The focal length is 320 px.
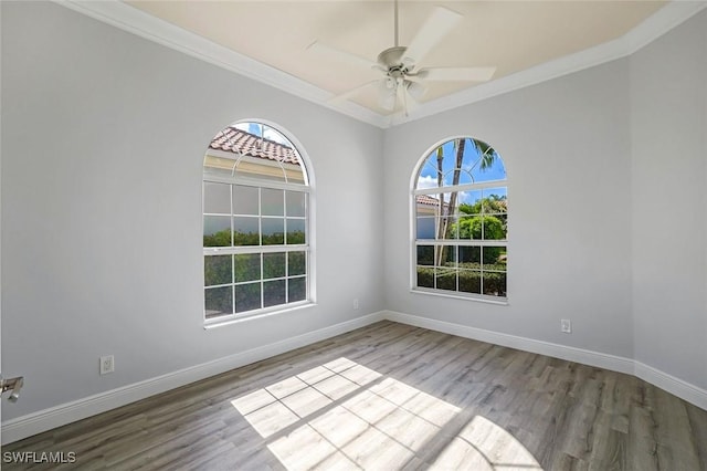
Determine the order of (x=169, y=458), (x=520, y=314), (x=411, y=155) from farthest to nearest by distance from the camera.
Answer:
1. (x=411, y=155)
2. (x=520, y=314)
3. (x=169, y=458)

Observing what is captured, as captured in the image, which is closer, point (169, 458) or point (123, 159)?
point (169, 458)

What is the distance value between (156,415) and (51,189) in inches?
64.5

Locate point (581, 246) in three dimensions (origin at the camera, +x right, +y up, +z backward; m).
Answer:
(2.13, -0.10, -3.02)

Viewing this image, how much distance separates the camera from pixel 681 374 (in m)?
2.41

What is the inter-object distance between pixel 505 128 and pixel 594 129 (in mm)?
801

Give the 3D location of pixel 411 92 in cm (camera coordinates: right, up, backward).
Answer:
(44, 110, -249)

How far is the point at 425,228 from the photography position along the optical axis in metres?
4.27

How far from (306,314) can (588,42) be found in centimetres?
368

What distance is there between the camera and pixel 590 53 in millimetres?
2900

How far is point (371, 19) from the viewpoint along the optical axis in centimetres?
247

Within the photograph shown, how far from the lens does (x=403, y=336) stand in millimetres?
3852

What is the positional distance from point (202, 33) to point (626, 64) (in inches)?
141

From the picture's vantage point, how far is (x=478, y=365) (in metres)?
3.02

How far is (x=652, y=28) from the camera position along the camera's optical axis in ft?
8.25

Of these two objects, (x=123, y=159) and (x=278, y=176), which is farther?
(x=278, y=176)

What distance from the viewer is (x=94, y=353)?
2240 millimetres

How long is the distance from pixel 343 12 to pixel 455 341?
11.0 feet

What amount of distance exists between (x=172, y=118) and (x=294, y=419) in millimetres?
2454

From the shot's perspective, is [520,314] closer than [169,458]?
No

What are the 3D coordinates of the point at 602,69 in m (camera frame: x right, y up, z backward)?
(2.22, 1.48, -2.89)

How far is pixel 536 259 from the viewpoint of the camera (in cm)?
330

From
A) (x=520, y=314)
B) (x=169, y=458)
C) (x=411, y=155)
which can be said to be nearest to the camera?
(x=169, y=458)
